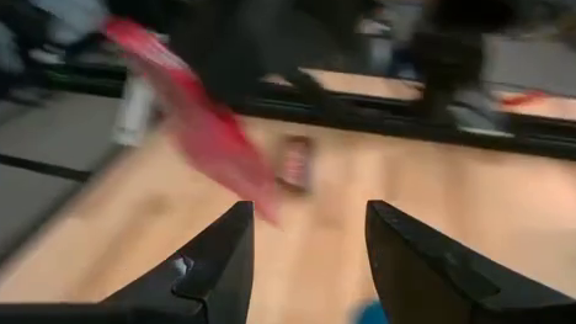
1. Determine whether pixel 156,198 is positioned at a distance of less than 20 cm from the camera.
no
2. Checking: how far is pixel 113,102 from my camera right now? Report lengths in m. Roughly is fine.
About 0.59 m from the camera.
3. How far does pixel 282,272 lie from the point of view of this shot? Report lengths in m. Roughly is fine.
Somewhere near 0.34 m.
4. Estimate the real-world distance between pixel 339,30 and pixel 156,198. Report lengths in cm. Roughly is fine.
That's roughly 31 cm.
